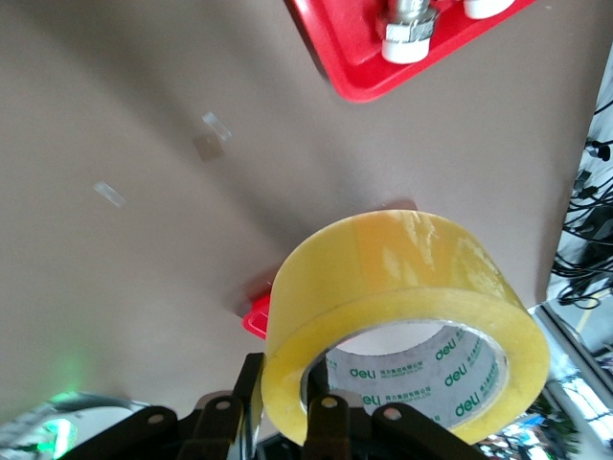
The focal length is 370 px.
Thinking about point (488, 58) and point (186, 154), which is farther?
point (488, 58)

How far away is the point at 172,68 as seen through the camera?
306 mm

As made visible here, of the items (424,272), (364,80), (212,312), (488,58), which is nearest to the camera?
(424,272)

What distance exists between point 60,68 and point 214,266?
29.2cm

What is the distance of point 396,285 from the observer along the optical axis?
4.76 inches

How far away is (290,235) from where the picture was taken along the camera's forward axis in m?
0.508

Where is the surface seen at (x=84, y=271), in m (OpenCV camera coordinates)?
(-0.270, 0.045, 0.442)

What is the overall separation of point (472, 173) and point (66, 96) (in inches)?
19.30

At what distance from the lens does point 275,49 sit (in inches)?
12.57

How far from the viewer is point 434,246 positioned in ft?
0.444

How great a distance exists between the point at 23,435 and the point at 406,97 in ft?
2.775

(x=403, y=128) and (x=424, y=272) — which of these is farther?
(x=403, y=128)

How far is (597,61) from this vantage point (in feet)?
1.457

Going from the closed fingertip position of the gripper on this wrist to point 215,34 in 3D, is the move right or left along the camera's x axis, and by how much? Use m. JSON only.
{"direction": "left", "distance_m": 0.066}

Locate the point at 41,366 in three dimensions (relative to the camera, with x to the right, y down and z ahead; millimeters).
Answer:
(-408, 202, 560)

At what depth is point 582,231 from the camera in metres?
0.783

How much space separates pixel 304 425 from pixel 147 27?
29.3 centimetres

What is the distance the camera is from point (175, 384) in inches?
29.46

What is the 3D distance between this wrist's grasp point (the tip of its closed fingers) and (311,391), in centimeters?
3.7

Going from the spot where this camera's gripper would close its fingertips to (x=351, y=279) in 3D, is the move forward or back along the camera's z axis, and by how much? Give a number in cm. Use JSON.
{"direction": "back", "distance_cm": 4.2}

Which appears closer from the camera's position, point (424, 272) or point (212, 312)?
point (424, 272)

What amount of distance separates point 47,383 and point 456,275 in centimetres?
71.2

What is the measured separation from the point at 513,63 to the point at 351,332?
1.375 feet

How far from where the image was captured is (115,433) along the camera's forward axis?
0.339ft

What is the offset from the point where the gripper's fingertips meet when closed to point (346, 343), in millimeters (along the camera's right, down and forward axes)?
(31, -1, 42)

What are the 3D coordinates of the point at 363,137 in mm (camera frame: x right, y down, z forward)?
(61, -110, 421)

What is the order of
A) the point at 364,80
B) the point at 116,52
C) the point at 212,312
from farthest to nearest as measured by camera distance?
the point at 212,312, the point at 364,80, the point at 116,52
